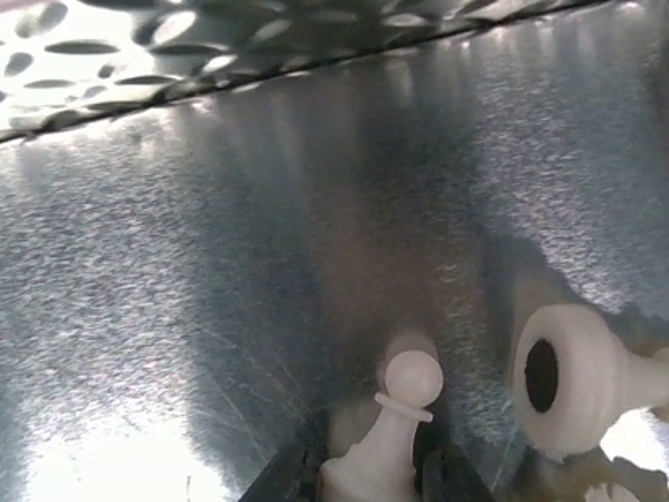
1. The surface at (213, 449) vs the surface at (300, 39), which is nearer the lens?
surface at (300, 39)
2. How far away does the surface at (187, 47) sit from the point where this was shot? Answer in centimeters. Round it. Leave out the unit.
7
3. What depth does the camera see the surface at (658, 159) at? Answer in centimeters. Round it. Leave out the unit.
9
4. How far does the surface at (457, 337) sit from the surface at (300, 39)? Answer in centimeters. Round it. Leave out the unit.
5
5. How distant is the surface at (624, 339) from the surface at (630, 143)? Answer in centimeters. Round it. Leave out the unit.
3
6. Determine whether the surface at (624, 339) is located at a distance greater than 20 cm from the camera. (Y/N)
N
